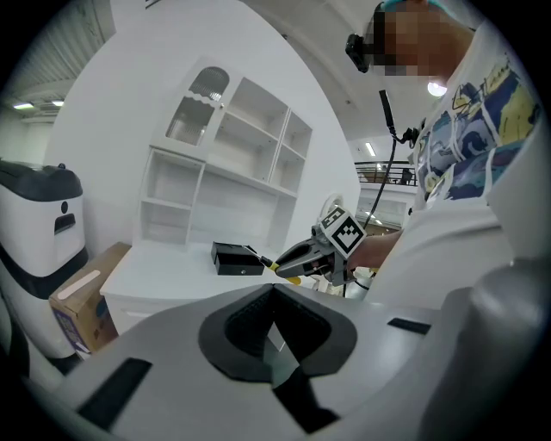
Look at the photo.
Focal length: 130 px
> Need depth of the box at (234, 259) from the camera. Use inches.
Depth: 26.1 in.
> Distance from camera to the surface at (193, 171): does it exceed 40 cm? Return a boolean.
True
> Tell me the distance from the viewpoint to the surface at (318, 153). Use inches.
I'd say 52.3 in.
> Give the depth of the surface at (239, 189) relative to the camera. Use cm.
Around 94.4 cm.
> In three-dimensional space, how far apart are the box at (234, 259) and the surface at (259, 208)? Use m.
0.521 m
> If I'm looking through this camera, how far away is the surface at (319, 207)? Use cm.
I'd estimate 152.1 cm.
